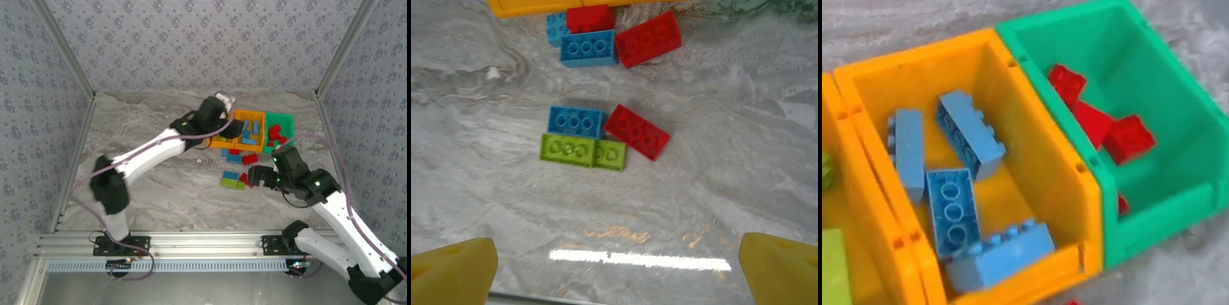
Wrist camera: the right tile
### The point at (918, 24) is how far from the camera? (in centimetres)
44.5

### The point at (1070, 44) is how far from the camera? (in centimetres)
41.4

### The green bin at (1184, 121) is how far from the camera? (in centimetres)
39.2

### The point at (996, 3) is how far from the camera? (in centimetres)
48.4

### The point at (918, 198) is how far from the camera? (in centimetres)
34.1

